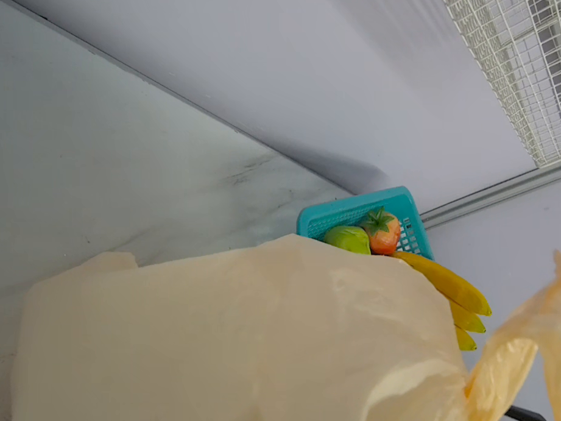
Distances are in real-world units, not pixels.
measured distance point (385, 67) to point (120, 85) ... 29.3cm
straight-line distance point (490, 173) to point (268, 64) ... 51.8cm
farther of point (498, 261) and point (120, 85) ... point (498, 261)
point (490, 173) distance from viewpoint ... 77.1cm
